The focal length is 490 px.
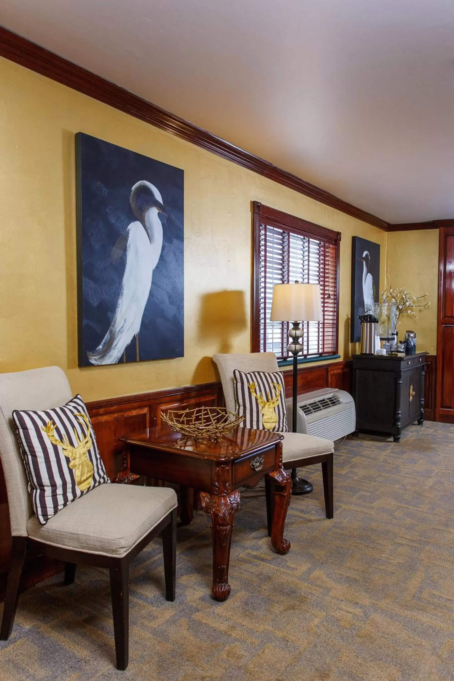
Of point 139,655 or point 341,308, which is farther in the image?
point 341,308

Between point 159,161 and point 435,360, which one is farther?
point 435,360

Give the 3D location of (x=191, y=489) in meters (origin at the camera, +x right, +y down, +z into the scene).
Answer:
(-0.20, 0.87, 2.87)

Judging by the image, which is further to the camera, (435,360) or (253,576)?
(435,360)

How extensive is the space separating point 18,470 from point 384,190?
4143mm

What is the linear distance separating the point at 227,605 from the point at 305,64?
251 centimetres

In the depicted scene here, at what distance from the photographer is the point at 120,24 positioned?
2.06m

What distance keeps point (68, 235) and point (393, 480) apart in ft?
9.82

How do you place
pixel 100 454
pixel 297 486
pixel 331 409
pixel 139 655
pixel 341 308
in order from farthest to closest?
1. pixel 341 308
2. pixel 331 409
3. pixel 297 486
4. pixel 100 454
5. pixel 139 655

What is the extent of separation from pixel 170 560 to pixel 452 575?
4.59 ft

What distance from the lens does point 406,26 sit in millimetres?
2051

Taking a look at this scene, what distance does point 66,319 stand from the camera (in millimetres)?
2451

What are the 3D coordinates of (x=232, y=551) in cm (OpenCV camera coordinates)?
(3, 113, 265)

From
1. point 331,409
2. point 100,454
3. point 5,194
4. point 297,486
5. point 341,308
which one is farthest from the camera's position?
point 341,308

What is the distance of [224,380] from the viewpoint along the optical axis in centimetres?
321

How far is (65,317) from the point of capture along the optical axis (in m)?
2.44

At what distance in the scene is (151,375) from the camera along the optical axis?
296cm

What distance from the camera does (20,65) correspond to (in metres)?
2.23

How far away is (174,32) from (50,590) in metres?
2.54

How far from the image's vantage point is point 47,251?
2350 mm

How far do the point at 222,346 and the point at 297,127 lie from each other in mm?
1530

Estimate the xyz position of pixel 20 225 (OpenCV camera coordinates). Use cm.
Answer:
(-94, -52, 224)

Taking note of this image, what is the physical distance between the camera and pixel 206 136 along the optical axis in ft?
10.6
